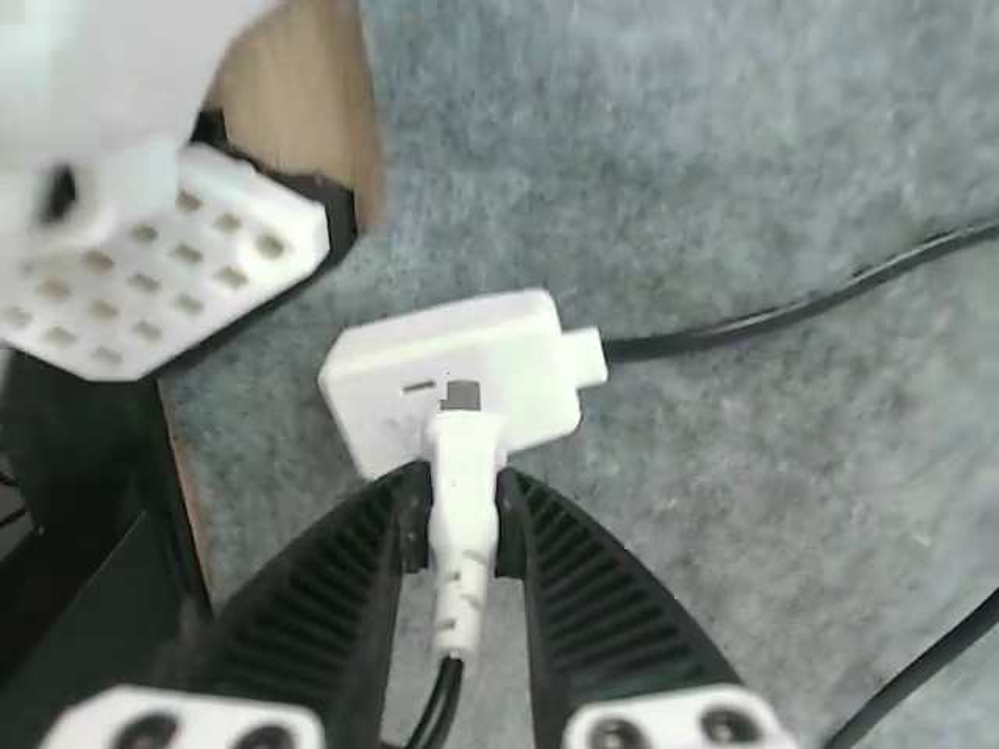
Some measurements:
<question>xyz of the boxy white socket relative to the camera, in mm, axes x right, y down, z forward.</question>
<answer>[-9, 0, 137]</answer>
<question>Estimate the camera-relative 3D coordinates of the white moulded plug. Units: mm. Axes: x right, y down, z forward.</question>
<answer>[-9, 13, 126]</answer>
